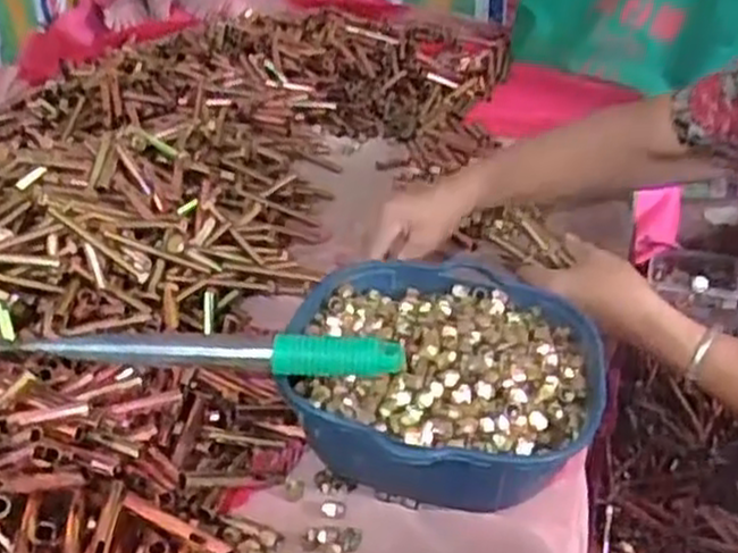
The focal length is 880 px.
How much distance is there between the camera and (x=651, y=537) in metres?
1.004

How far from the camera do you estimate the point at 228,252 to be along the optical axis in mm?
846

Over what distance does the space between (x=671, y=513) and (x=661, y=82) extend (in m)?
0.703

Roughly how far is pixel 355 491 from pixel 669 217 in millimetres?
1057

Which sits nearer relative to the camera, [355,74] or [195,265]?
[195,265]

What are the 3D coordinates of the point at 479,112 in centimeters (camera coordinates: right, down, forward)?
(15.3, -22.5, 121.7)

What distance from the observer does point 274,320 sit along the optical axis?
0.859 m

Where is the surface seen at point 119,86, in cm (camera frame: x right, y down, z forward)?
(-32.2, -24.5, 114.3)

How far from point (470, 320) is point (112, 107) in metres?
0.653

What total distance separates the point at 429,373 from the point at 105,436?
8.71 inches

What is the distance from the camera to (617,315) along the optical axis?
0.697 metres

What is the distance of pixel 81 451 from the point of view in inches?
22.16

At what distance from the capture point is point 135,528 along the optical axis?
538 mm

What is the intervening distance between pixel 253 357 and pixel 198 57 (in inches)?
29.77

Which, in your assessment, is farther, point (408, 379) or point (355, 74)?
point (355, 74)

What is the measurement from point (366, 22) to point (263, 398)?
2.991 ft

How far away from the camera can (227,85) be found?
1184mm

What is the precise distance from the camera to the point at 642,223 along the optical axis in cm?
149.0

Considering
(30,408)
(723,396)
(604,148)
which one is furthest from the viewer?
(604,148)

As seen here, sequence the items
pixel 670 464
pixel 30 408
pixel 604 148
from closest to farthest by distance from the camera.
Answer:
pixel 30 408 → pixel 604 148 → pixel 670 464

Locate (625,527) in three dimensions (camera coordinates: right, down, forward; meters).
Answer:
(0.298, 0.292, 1.016)

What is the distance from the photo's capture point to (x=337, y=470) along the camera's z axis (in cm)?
60.7

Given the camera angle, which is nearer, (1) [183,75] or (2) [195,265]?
(2) [195,265]
